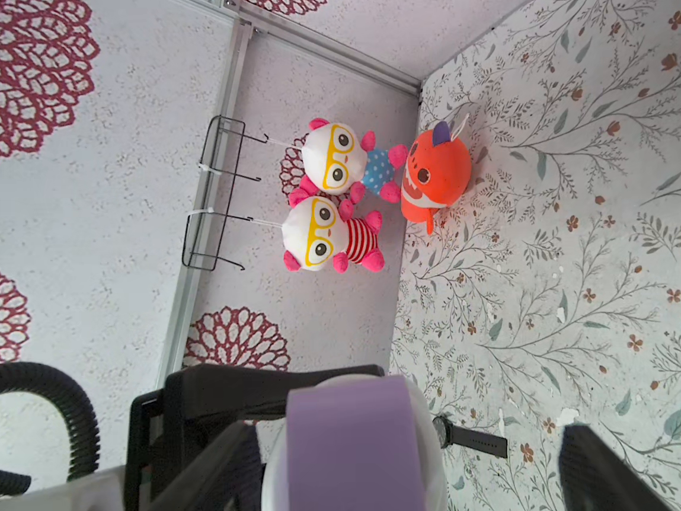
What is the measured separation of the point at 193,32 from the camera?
732mm

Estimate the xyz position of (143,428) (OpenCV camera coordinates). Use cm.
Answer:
(-7.6, 6.3, 18.1)

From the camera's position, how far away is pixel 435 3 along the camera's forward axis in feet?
2.029

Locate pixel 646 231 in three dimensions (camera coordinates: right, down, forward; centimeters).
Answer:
(29.4, -2.1, 33.5)

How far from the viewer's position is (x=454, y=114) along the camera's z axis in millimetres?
674

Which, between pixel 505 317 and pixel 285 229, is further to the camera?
pixel 285 229

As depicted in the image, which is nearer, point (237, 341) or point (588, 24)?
point (588, 24)

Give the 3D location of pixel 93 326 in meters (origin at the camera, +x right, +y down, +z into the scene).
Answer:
(-0.365, 0.097, 0.691)

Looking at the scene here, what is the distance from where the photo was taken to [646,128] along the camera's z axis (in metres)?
0.345

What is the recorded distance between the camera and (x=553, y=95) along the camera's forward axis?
0.464 m

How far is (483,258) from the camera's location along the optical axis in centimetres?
55.2

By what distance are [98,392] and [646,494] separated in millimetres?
765

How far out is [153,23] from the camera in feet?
2.333

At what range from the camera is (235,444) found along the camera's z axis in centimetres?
9.5

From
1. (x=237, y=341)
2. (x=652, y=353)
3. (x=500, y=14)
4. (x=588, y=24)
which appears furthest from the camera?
(x=237, y=341)

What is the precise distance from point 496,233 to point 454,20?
1.230 feet

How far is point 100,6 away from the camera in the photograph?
2.256 ft

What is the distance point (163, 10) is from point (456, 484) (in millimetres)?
841

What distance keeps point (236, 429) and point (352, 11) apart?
29.32 inches

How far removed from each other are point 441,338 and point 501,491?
0.212 m

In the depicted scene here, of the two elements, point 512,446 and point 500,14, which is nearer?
point 512,446

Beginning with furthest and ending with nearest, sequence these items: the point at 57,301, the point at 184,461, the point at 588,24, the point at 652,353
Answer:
the point at 57,301 → the point at 588,24 → the point at 652,353 → the point at 184,461

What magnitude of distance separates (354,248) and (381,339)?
0.214 m
